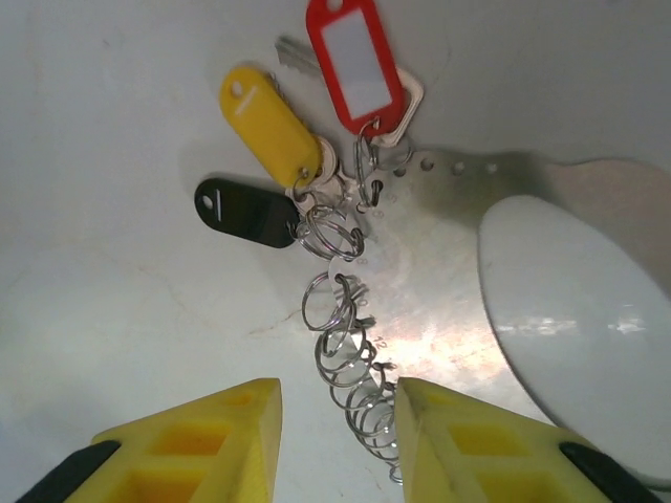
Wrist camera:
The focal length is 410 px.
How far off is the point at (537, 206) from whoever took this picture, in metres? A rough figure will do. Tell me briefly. About 0.13m from the camera.
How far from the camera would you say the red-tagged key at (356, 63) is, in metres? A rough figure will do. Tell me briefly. About 0.13m.
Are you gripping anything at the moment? No, my jaws are open and I don't appear to be gripping anything.
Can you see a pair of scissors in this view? No, there are no scissors in view.
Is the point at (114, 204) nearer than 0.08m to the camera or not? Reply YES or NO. NO.
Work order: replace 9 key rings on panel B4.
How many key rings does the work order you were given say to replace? The work order says to replace 9 key rings.
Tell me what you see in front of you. I see red, yellow and black tags with keys and a row of metal rings along the edge of a metal plate, with a smooth white rounded object on the right and my yellow gripper jaws at the bottom.
